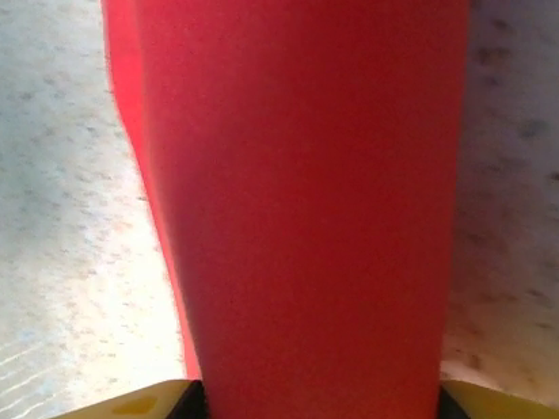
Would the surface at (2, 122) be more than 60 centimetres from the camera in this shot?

no

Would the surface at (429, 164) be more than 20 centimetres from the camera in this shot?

no

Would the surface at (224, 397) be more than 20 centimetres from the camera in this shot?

no

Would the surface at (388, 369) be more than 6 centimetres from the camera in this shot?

yes

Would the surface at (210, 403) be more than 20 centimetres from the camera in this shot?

no

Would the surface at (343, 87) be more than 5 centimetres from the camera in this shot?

yes

